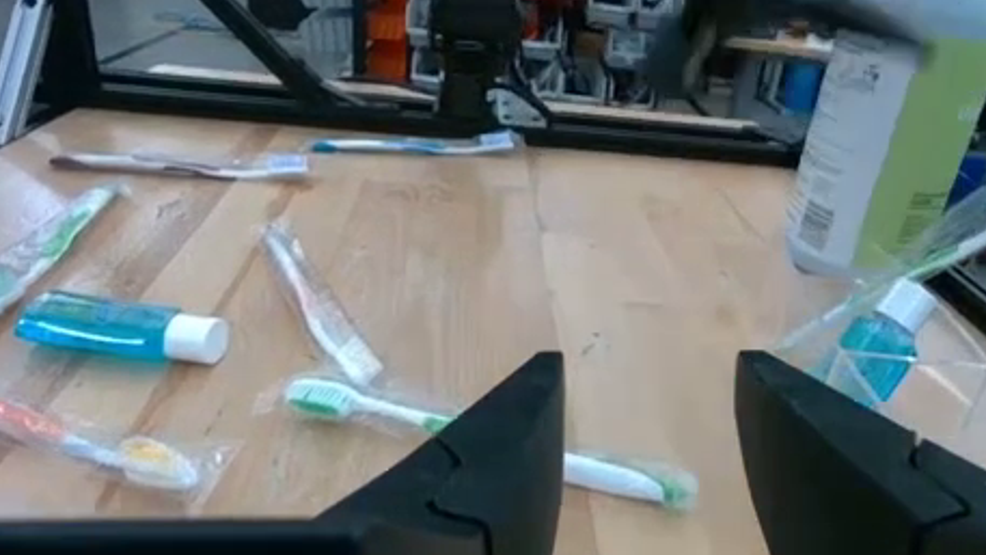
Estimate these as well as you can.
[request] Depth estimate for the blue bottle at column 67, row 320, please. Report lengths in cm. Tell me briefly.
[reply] The camera is separated from the blue bottle at column 67, row 320 by 33.3 cm.
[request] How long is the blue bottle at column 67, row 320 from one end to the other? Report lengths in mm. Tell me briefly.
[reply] The longest visible dimension of the blue bottle at column 67, row 320 is 96 mm.
